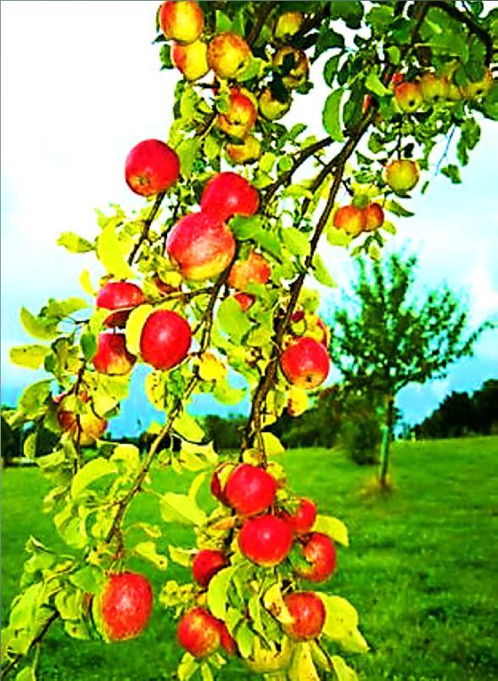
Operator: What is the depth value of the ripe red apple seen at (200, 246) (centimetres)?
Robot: ~168 centimetres
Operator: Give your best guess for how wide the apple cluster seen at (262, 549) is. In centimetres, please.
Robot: ~19 centimetres
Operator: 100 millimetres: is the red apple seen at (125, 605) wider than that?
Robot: no
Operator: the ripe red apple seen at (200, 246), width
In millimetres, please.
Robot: ~70 millimetres
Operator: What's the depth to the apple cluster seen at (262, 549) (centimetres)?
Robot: ~170 centimetres
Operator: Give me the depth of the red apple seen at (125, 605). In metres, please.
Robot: ~1.72 metres
